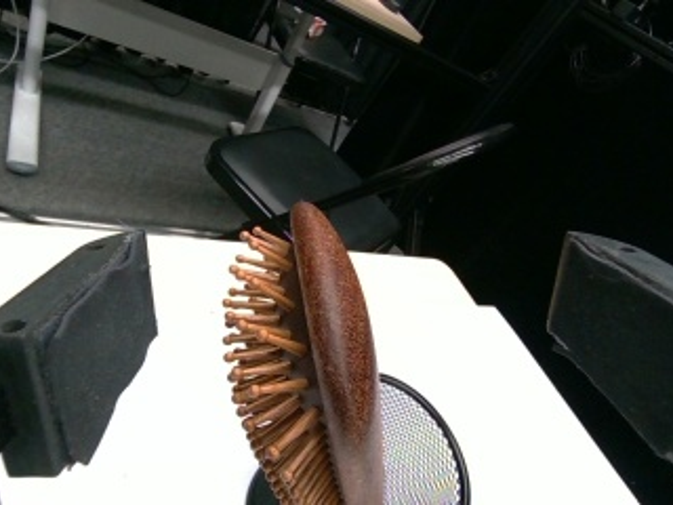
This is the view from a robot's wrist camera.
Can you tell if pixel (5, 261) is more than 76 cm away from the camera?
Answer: Nope.
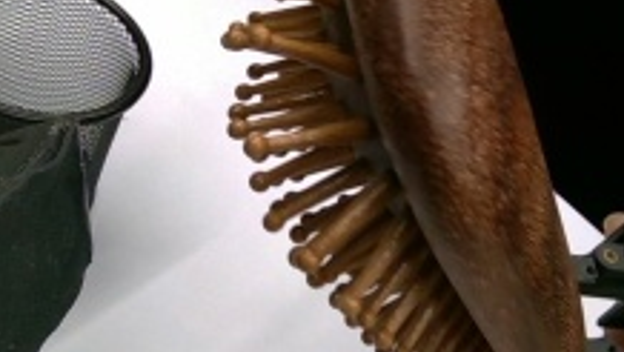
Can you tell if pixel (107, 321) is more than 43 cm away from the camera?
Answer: Nope.
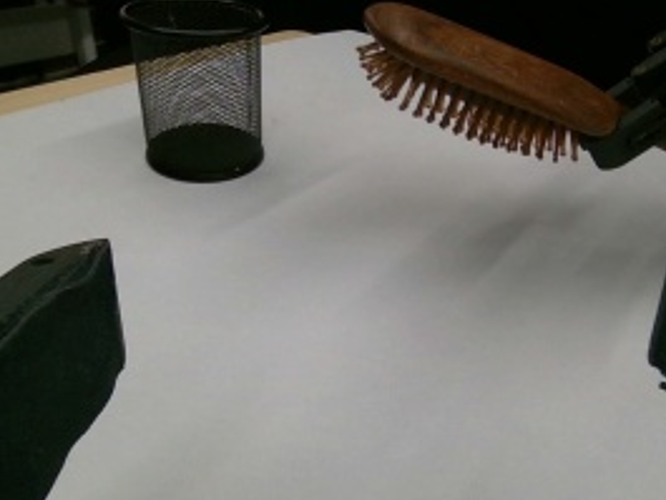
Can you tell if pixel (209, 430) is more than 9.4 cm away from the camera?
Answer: Yep.
